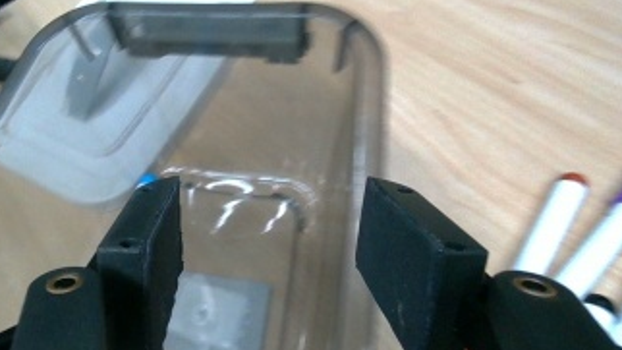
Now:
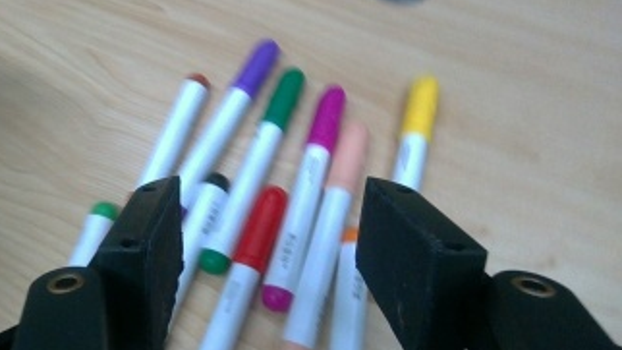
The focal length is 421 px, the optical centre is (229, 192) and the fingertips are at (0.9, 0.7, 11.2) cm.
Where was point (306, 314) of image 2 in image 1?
out of view
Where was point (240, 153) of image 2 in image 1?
[619, 275]
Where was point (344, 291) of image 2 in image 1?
out of view
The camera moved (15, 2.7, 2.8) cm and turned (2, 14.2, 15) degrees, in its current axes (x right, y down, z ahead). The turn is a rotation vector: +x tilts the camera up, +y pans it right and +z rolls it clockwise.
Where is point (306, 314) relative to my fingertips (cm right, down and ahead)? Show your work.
In image 1: out of view, so can't triangulate
Estimated depth ≈ 19.2 cm
Right of the camera = (x − centre x) × depth / focal length = (306 − 229) × 19.2 / 421 = 3.5 cm
Down from the camera = (y − centre y) × depth / focal length = (314 − 192) × 19.2 / 421 = 5.6 cm
From the fingertips = (right, down, depth) − fingertips = (3.5, 5.6, 19.2) − (0.9, 0.7, 11.2) = (2.6, 4.9, 8.0) cm
Between the fingers? no
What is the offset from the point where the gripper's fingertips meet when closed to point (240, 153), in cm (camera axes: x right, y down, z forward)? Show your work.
In image 1: (619, 275)
Lens distortion: small
Corrected for the turn = (619, 275) rotated by (-2, -14.2, -15) degrees = (468, 200)
Disparity in x = 468 − 240 = 228 px
Pixels from centre = 468 − 229 = 239 px
Depth = (focal length × move right − pixels from centre × move ahead) / disparity = (421 × 15 − 239 × 2.8) / 228 = (6315 − 669.2) / 228 = 5645.8 / 228 = 24.8 cm
Right of the camera = (x − centre x) × depth / focal length = (240 − 229) × 24.8 / 421 = 0.6 cm
Down from the camera = (y − centre y) × depth / focal length = (153 − 192) × 24.8 / 421 = -2.3 cm
From the fingertips = (right, down, depth) − fingertips = (0.6, -2.3, 24.8) − (0.9, 0.7, 11.2) = (-0.3, -3.0, 13.6) cm
Between the fingers? no
